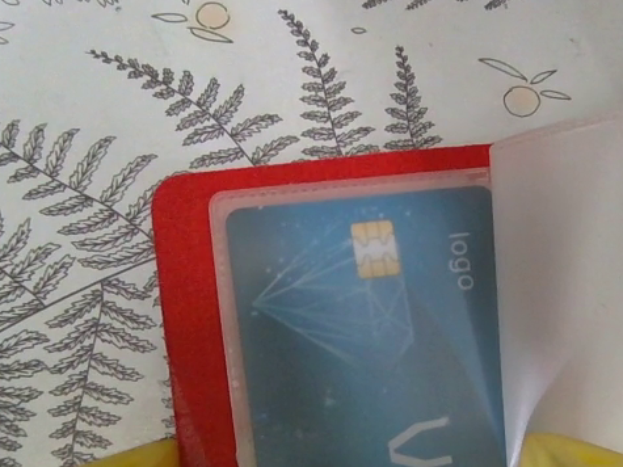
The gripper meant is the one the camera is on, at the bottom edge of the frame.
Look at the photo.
Left/right offset of the blue card at 367,394 with respect to the end effector? I need it in millimetres.

2 mm to the right

What vertical offset, in the gripper frame, lies between the blue card at 367,394 and the gripper's approach axis? I need it in millimetres.

14 mm up

